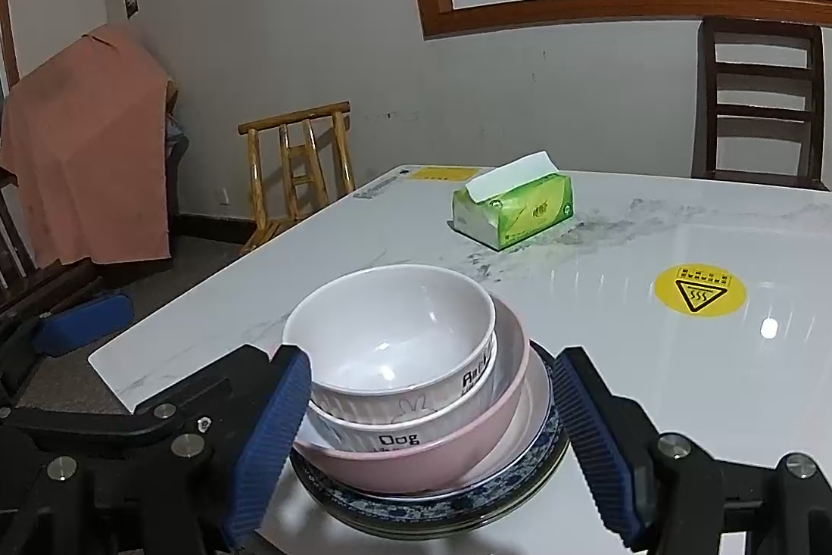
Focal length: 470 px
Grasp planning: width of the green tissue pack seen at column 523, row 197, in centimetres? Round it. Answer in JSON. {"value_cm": 10}
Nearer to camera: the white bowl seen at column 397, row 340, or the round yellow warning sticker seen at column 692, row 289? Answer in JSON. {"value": "white bowl"}
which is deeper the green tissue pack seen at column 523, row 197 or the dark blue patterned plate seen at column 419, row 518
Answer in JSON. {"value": "green tissue pack"}
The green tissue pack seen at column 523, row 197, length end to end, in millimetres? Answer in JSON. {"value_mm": 161}
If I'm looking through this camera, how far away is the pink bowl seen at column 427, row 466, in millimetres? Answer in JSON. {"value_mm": 209}
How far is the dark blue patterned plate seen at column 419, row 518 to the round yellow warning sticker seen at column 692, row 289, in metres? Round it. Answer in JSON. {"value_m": 0.34}
